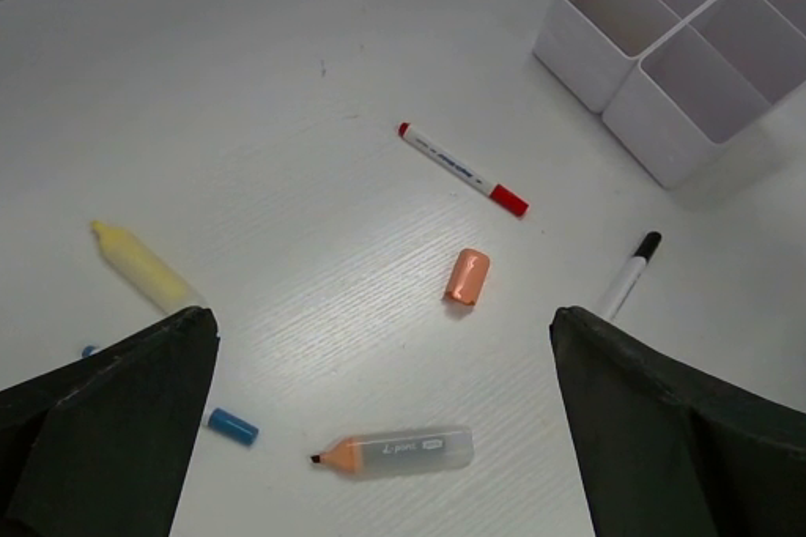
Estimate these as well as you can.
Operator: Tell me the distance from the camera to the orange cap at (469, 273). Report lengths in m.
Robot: 0.444
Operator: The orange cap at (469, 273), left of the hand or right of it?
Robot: right
